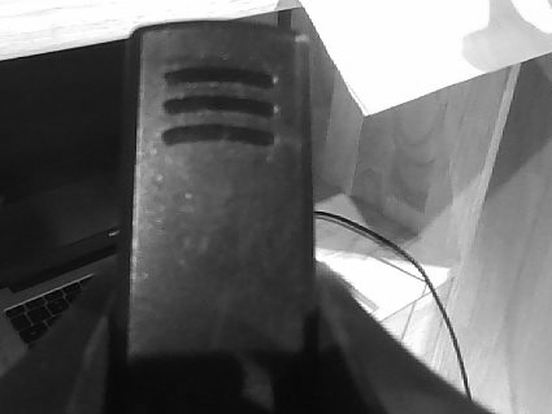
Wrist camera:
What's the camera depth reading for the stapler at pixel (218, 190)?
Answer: 92mm
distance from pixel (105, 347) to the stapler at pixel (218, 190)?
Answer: 26mm
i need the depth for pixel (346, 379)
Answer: 81mm
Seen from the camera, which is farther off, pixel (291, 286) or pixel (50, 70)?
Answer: Pixel (50, 70)
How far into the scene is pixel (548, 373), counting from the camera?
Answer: 781mm
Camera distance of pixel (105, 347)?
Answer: 85mm
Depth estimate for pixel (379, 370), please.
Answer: 80mm
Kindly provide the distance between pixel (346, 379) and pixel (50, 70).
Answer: 541mm
